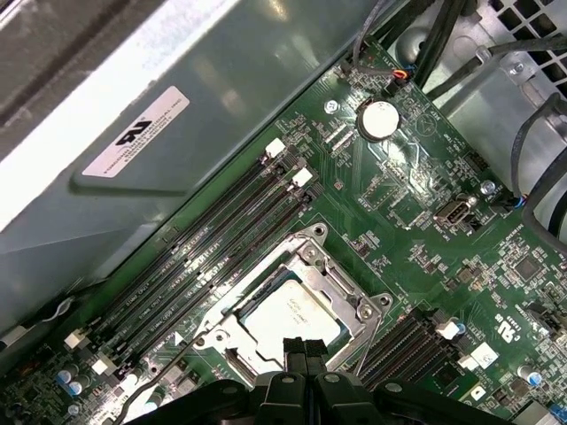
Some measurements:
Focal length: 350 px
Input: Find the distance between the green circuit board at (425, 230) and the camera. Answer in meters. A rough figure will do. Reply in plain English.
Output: From where the picture was taken, the green circuit board at (425, 230) is about 0.20 meters away.
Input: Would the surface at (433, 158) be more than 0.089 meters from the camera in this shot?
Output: yes
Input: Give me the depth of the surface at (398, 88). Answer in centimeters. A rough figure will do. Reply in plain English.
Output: The surface at (398, 88) appears at a camera distance of 19 centimeters.
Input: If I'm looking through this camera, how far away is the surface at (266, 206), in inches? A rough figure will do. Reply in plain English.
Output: The surface at (266, 206) lies at roughly 8 inches from the camera.
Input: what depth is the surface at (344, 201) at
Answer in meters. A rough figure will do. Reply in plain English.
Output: The z-distance from the camera to the surface at (344, 201) is 0.20 meters.
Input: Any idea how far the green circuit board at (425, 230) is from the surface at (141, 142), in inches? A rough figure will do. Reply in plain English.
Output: The vector from the green circuit board at (425, 230) to the surface at (141, 142) has a length of 6 inches.
